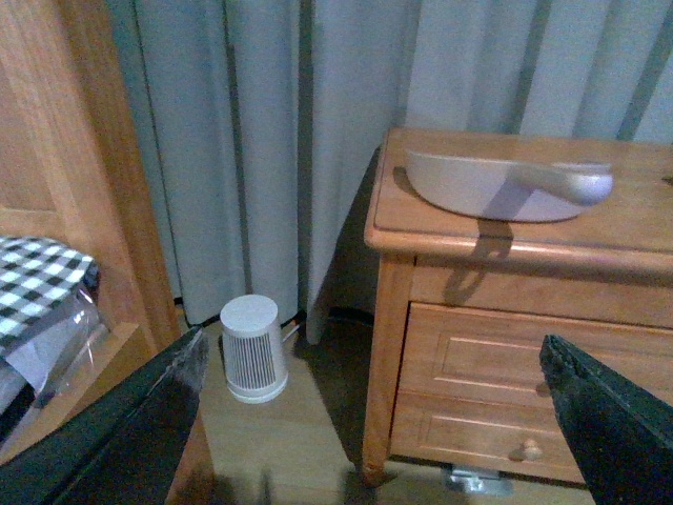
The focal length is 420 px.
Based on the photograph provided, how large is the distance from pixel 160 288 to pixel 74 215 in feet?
0.366

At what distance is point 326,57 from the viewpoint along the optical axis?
0.638 meters

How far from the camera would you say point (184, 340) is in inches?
3.63

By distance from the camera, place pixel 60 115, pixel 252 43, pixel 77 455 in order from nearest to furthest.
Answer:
1. pixel 77 455
2. pixel 60 115
3. pixel 252 43

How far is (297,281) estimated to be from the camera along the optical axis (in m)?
0.918

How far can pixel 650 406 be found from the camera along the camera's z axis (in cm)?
7.5

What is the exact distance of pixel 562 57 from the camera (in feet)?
2.043

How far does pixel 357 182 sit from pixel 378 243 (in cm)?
38.6

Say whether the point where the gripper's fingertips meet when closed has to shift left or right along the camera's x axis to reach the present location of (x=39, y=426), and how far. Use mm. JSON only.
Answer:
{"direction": "left", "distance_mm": 214}

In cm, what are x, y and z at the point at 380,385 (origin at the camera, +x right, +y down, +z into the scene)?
(5.5, 16.0, 52.7)

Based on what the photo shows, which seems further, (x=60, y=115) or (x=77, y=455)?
(x=60, y=115)

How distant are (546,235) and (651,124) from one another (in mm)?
457

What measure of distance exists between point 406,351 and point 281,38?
51.5cm

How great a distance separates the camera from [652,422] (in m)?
0.071

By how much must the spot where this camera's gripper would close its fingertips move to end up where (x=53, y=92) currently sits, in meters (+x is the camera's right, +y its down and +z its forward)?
(-0.203, -0.135, 0.183)

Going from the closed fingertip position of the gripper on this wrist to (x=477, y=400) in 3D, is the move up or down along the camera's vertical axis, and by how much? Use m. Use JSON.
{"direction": "down", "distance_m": 0.158}

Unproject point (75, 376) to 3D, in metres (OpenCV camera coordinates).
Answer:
(-0.210, 0.095, 0.334)

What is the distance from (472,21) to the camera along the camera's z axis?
0.618 meters

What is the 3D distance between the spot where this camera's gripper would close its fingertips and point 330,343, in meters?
0.884

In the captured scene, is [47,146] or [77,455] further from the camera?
[47,146]

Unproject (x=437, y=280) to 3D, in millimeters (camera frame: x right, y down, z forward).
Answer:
(106, 23, 439)

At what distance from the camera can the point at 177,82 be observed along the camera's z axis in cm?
70.3

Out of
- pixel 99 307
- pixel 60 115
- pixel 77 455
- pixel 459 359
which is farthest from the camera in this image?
pixel 459 359

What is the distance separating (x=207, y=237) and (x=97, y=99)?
564 mm

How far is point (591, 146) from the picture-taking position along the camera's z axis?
66.2 centimetres

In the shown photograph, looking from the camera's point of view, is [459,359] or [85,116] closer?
[85,116]

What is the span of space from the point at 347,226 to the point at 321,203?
8.9cm
